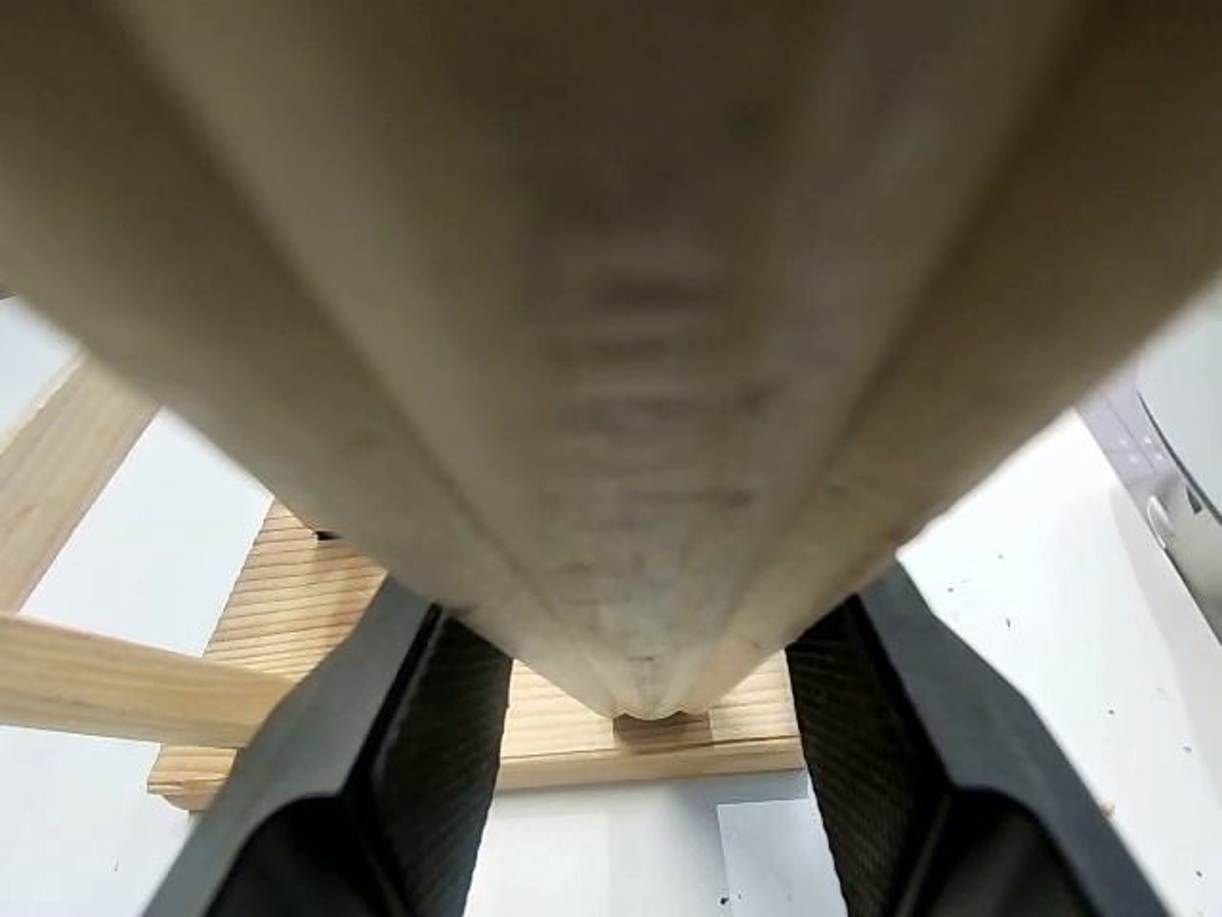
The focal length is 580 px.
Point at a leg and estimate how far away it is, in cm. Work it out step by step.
Pixel: (631, 344)
Endpoints: (100, 359), (1127, 359)
Apparent span = 1127 − 100 = 1027 px
True span ≈ 7.1 cm
Depth = focal length × true span ÷ apparent span = 580 × 7.1 ÷ 1027 = 4.0 cm
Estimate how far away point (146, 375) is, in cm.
4.1
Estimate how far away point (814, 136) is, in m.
0.03
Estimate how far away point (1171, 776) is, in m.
0.18
